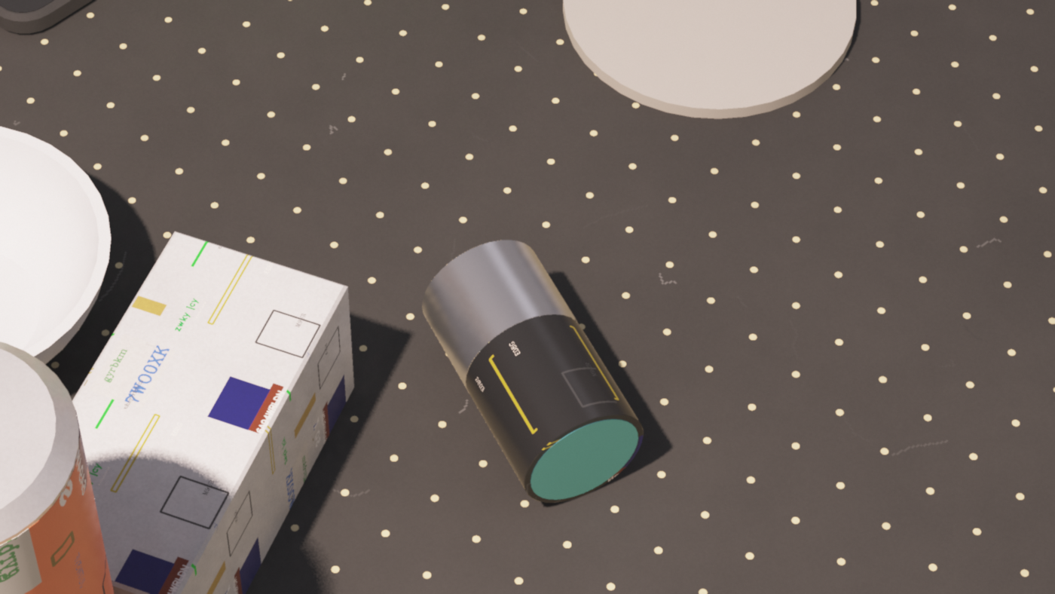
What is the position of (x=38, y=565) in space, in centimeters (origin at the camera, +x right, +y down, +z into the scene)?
(-9.6, 5.3, 52.1)

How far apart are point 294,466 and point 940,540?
0.531 feet

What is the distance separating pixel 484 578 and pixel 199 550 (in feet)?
0.27

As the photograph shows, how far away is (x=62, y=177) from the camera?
0.70 metres

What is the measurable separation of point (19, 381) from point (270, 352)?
4.85 inches

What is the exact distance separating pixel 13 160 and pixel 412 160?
109 millimetres

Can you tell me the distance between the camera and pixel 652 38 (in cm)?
76.2

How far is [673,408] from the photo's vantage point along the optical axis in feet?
2.26

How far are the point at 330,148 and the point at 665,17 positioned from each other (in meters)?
0.11

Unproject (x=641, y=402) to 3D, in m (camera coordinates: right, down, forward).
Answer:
(0.030, 0.027, 0.689)

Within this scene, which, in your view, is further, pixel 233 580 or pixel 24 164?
pixel 24 164

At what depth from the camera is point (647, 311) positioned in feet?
2.32

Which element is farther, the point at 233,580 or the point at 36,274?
the point at 36,274

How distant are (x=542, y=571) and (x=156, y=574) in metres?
0.10

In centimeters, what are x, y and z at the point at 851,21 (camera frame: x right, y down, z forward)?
(9.3, -7.9, 76.7)

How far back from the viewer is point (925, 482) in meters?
0.68

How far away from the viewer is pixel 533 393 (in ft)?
2.14

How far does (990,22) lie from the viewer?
77.3cm

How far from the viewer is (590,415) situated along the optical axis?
64.6 centimetres

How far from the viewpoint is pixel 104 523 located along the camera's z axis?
611 millimetres
